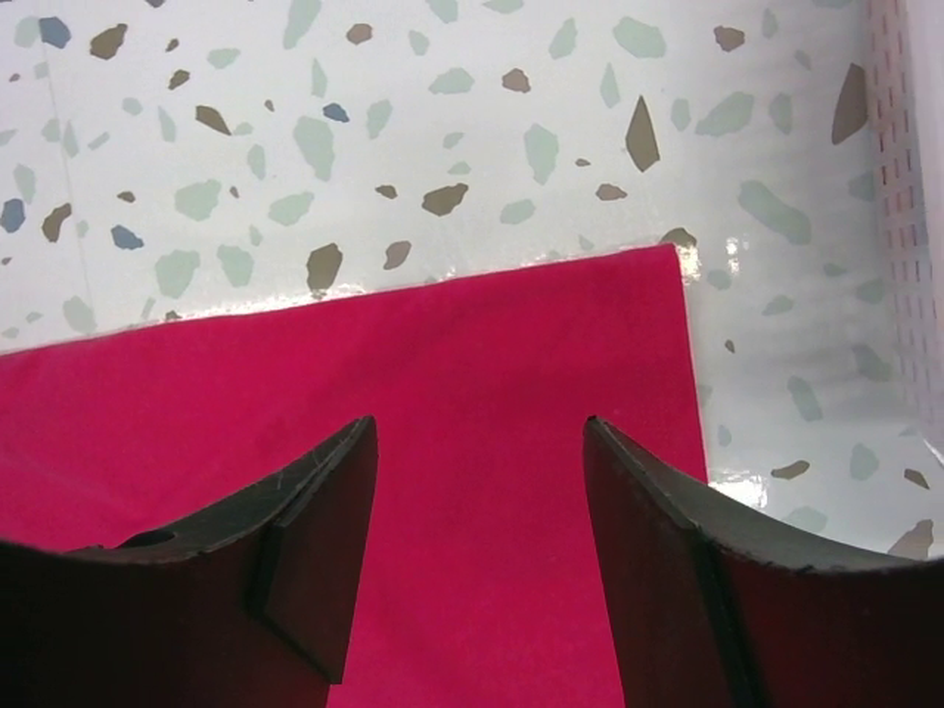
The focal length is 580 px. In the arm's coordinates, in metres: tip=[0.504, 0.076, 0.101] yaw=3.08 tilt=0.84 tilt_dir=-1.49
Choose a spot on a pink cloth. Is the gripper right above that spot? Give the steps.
Pink cloth: pixel (129, 428)
Going straight down, the gripper lands at: (512, 397)
Offset right in the picture ≈ -0.170 m
Offset up in the picture ≈ -0.017 m
Picture right, in the arm's axes = (cos(yaw), sin(yaw)) = (cos(3.08), sin(3.08)) = (-0.998, 0.062)
Picture up, in the arm's axes = (-sin(yaw), cos(yaw)) = (-0.062, -0.998)
Move = offset right × picture right + offset up × picture up = -0.170 × (-0.998, 0.062) + (-0.017) × (-0.062, -0.998) = (0.171, 0.006) m
New position = tip + move = (0.504, 0.076) + (0.171, 0.006) = (0.675, 0.082) m
Distance to move = √(0.171² + 0.006²) = 0.171 m
Lined up (within 0.02 m)? 0.171 ≥ 0.02, so no
